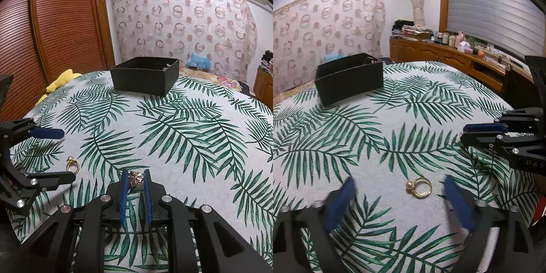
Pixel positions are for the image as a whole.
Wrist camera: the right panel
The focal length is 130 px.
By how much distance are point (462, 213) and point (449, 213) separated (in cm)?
3.7

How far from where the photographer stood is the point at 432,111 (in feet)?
0.670

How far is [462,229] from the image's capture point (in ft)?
0.306

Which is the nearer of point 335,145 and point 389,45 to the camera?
point 335,145

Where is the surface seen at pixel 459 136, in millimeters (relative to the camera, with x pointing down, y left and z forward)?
(0, -71, 173)

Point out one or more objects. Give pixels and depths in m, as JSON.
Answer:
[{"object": "wooden sideboard", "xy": [453, 59], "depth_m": 1.122}, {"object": "pearl", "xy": [419, 187], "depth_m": 0.121}, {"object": "black open box", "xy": [349, 81], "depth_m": 0.195}]

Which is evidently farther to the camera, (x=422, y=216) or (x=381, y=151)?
(x=381, y=151)

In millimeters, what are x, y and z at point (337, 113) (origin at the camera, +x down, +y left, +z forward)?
(-38, 116, 185)

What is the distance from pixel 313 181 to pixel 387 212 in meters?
0.091

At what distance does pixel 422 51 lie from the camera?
139.1 centimetres

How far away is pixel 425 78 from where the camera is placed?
294 millimetres

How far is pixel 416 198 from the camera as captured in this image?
0.373 ft

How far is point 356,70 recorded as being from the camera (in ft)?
0.616

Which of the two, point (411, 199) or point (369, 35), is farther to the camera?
point (369, 35)

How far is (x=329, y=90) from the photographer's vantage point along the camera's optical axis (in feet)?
0.599

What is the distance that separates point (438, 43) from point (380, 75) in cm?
165.3

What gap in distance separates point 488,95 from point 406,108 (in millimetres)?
234

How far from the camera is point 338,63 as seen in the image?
0.809ft
